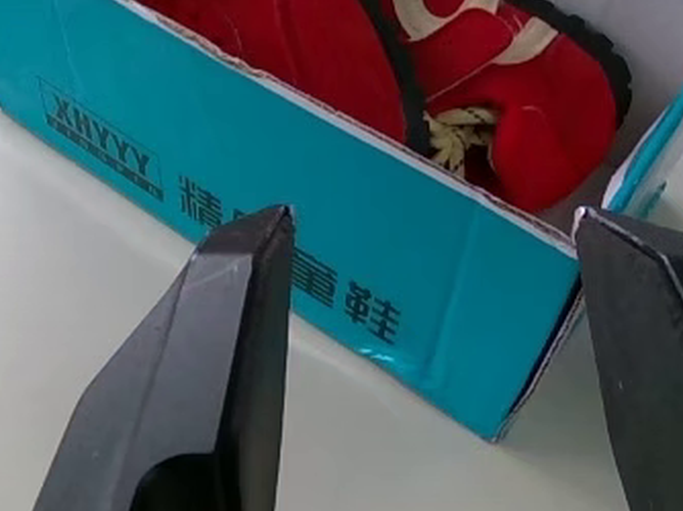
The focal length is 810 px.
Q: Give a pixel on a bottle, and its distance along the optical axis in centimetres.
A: No bottle in view, so I can't say.
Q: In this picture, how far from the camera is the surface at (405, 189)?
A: 17.4 centimeters.
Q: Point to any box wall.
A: (228, 174)
